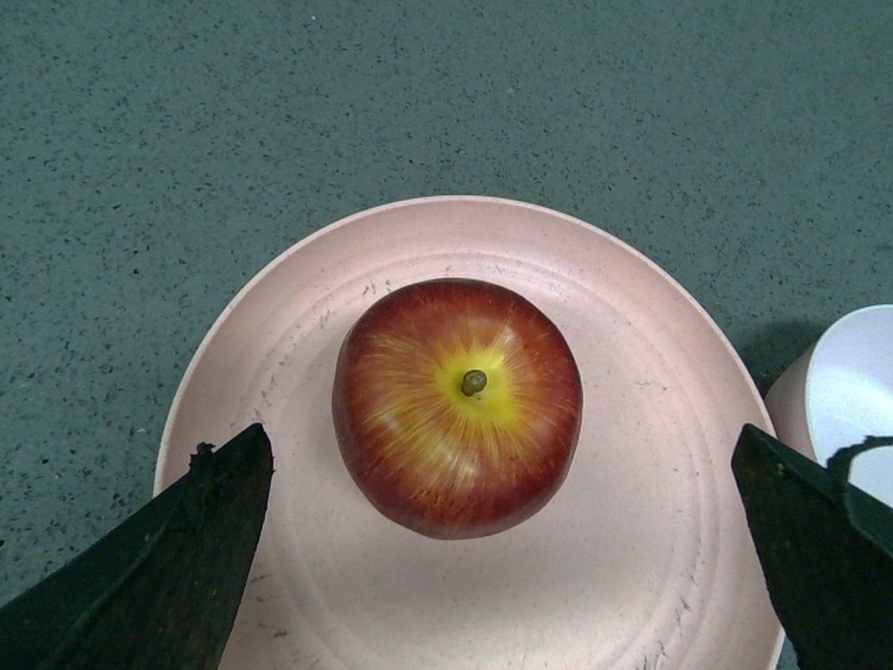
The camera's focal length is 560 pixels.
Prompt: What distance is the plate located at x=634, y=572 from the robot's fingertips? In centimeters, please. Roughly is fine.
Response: My estimate: 14 centimeters.

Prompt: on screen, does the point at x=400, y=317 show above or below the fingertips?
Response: In the shot, the point at x=400, y=317 is above the fingertips.

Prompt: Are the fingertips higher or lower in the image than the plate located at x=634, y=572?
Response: The fingertips are higher in the image.

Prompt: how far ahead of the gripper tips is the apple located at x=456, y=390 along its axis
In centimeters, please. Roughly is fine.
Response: I'd say 4 centimeters.

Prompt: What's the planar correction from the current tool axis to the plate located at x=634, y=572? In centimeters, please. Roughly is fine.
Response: Go 6 centimeters to the right and 11 centimeters down.

